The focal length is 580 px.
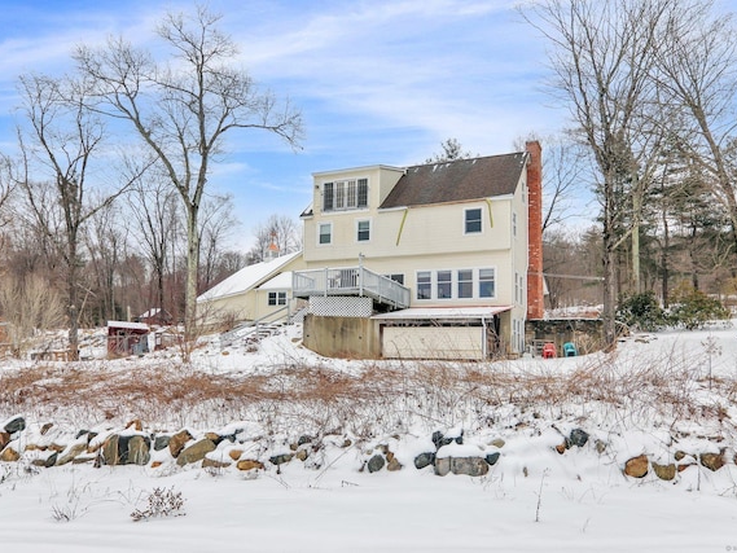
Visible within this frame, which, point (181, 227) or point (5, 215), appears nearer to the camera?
point (5, 215)

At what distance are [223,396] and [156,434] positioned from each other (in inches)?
50.4

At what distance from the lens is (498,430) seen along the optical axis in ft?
24.6

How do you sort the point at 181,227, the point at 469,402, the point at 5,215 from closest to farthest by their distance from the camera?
the point at 469,402 < the point at 5,215 < the point at 181,227

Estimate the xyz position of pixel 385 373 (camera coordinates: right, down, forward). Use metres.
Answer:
(0.28, 1.62, 9.60)

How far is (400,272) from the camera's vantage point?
24775 millimetres

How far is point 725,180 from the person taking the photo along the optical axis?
61.0 ft

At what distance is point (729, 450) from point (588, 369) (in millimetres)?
2442

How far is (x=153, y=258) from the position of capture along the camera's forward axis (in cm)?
4215

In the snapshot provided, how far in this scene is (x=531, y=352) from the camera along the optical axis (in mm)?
23283

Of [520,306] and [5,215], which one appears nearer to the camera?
[520,306]

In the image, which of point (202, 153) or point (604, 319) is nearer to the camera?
point (604, 319)

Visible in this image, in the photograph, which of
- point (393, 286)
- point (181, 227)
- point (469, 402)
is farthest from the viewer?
point (181, 227)

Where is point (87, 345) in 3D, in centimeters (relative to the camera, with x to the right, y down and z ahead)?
(-1373, 335, 2847)

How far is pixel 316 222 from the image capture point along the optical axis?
26.9 meters

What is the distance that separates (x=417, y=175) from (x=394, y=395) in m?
19.1

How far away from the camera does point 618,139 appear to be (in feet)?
60.1

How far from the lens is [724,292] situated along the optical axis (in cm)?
3155

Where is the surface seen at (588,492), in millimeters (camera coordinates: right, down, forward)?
(2388, 2345, 6213)

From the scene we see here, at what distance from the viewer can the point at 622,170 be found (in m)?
19.8

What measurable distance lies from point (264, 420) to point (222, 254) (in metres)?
46.8

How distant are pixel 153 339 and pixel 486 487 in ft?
70.4

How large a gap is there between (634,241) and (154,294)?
35.4 metres
